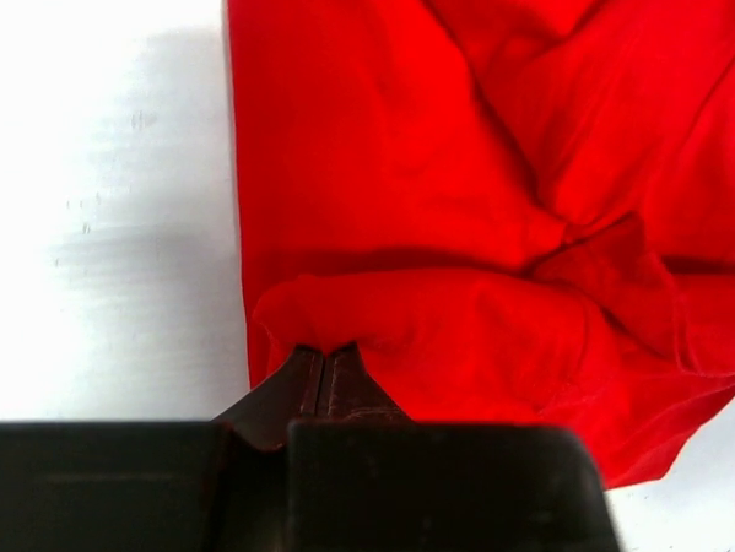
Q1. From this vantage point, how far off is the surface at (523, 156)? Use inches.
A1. 6.6 in.

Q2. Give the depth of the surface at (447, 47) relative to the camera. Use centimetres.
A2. 14.3 cm.

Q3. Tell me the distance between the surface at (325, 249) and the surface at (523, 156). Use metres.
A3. 0.075 m.

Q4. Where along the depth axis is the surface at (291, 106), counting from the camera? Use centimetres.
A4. 13.8 cm.

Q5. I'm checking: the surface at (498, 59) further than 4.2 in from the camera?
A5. Yes.

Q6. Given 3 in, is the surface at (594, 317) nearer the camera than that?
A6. No.

